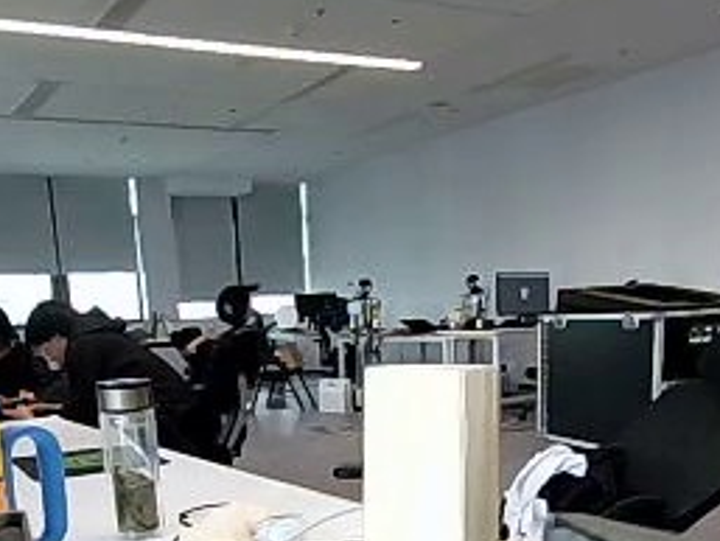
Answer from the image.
<question>How far into the scene is the surface at 15,522, counting from the camera? A rough figure will do. Answer in a sentence.</question>
<answer>The distance from the camera to the surface at 15,522 comes out to 0.09 meters.</answer>
<question>How far into the scene is the surface at 124,517, counting from the camera? A rough figure will do. Answer in a sentence.</question>
<answer>The distance from the camera to the surface at 124,517 comes out to 0.92 meters.</answer>
<question>How far into the scene is the surface at 379,382, counting from the camera? A rough figure will do. Answer in a sentence.</question>
<answer>The distance from the camera to the surface at 379,382 comes out to 0.24 meters.</answer>
<question>How far into the scene is the surface at 477,505, counting from the camera? A rough figure will do. Answer in a sentence.</question>
<answer>The distance from the camera to the surface at 477,505 comes out to 0.22 meters.</answer>
<question>How far into the scene is the surface at 424,455, counting from the camera? A rough figure will do. Answer in a sentence.</question>
<answer>The distance from the camera to the surface at 424,455 comes out to 0.22 meters.</answer>
<question>How far into the scene is the surface at 245,486, counting from the camera? A rough figure will do. Answer in a sentence.</question>
<answer>The distance from the camera to the surface at 245,486 comes out to 1.18 meters.</answer>
